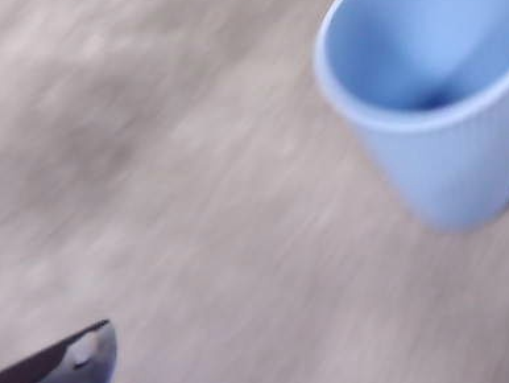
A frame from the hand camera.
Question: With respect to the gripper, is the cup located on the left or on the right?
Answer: right

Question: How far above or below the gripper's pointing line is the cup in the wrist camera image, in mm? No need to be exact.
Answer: 50 up

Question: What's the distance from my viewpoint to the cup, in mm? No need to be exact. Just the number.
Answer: 268

